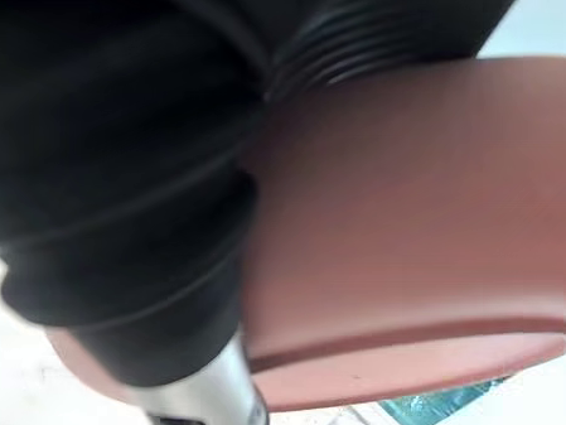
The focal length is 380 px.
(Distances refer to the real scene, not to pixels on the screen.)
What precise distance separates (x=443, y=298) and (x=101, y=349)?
0.068 m

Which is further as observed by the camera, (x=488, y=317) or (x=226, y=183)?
(x=488, y=317)

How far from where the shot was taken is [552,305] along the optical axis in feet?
0.288

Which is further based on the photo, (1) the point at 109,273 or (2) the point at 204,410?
(2) the point at 204,410

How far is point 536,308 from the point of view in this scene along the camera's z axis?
87mm

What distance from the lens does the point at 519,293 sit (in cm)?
8.4

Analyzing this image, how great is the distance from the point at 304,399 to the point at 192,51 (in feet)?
0.760

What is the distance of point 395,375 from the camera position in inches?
7.80

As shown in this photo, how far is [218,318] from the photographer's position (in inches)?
2.75

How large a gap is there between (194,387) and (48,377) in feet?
1.930

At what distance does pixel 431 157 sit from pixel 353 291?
0.031 m

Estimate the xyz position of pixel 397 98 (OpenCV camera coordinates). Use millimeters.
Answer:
(22, -22, 82)

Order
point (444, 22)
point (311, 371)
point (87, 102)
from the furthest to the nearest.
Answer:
point (311, 371), point (444, 22), point (87, 102)

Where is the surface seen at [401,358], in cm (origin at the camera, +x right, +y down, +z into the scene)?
(5.2, 6.5, 17.2)

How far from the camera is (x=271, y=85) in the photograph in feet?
0.206

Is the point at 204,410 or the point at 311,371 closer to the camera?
the point at 204,410

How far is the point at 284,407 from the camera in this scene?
25.9 cm

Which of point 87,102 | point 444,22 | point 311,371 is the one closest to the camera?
point 87,102

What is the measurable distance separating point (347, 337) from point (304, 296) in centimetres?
1.4

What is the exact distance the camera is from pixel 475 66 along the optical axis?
83 mm

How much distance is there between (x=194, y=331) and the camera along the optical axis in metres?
0.067

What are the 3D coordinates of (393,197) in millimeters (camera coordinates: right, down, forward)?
(22, -3, 80)

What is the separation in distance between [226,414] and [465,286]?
2.46 inches
